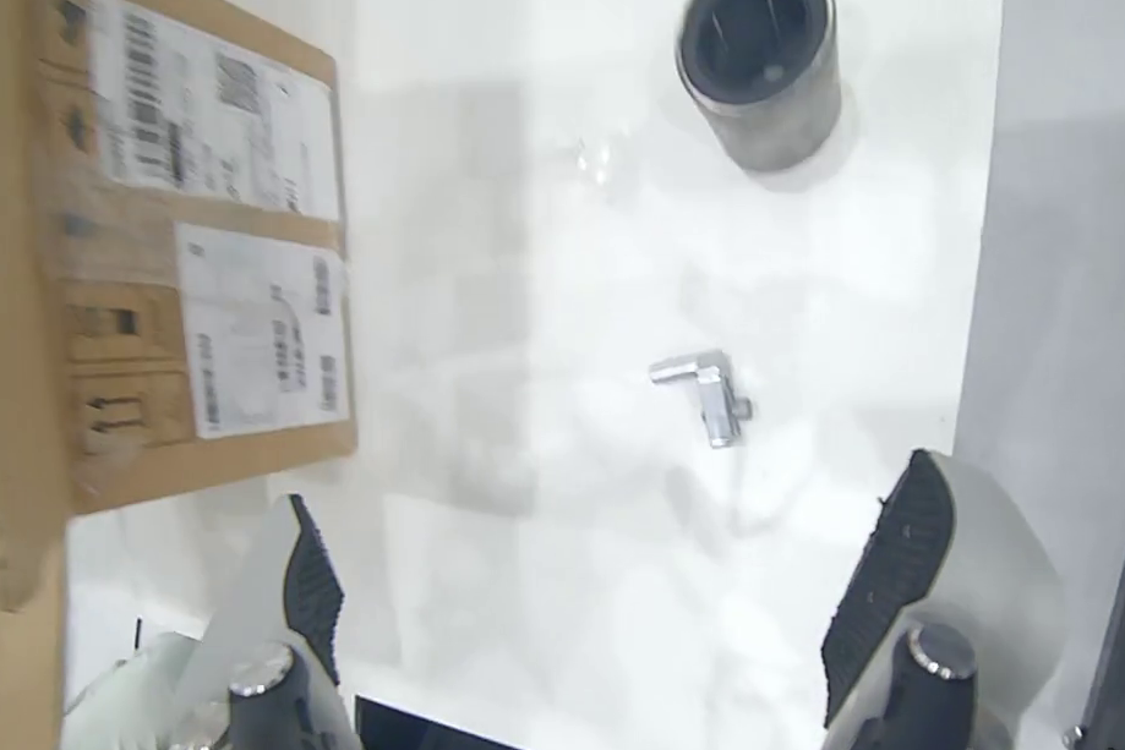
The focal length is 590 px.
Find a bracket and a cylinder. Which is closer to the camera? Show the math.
Bracket: at (705, 389), depth ~ 25.8 cm
Cylinder: at (758, 65), depth ~ 19.7 cm
Compare the depths: 19.7 < 25.8
Closer: cylinder
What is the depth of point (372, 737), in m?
0.754
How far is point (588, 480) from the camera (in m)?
0.313
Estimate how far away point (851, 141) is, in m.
0.237
